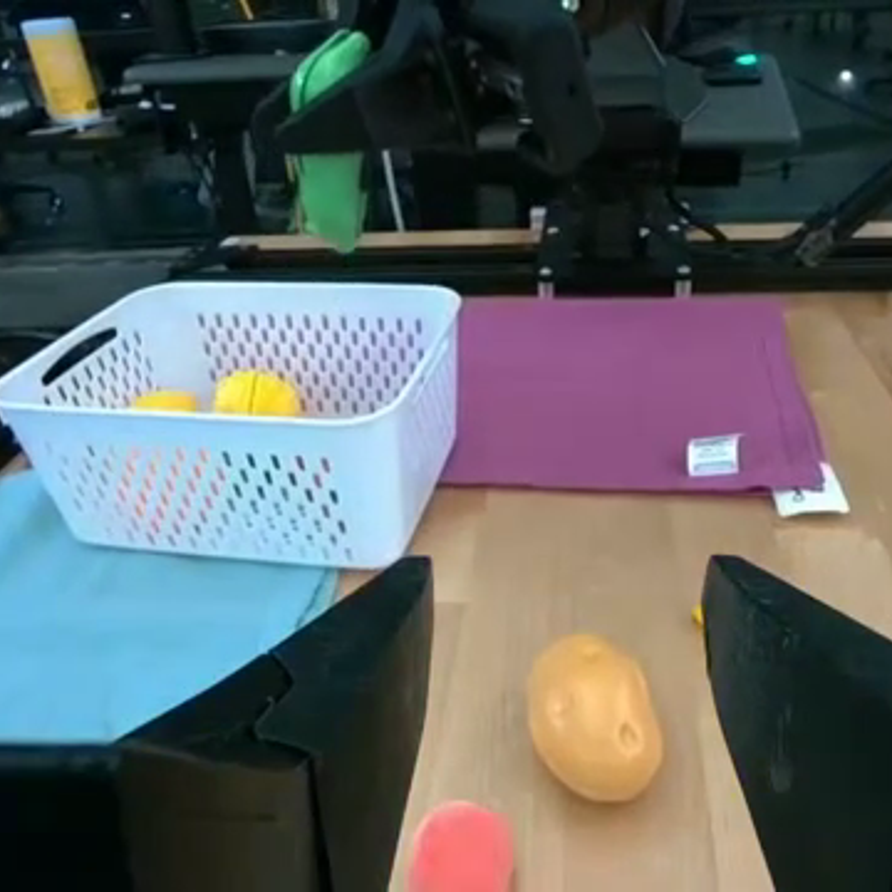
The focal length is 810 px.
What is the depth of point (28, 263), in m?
3.31
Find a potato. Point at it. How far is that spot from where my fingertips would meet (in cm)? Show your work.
Where the fingertips would meet: pixel (574, 594), depth ≈ 11.0 cm
Potato: pixel (588, 702), depth ≈ 25.5 cm
Forward = object depth - fingertip depth = 25.5 - 11.0 = 14.5 cm
Right of the fingertips ≈ 1.8 cm
Down from the fingertips ≈ 6.0 cm
Total distance = sqrt(forward^2 + right^2 + down^2) = sqrt(14.5^2 + 1.8^2 + 6.0^2) = 15.8 cm
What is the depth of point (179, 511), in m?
0.35
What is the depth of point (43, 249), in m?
3.45
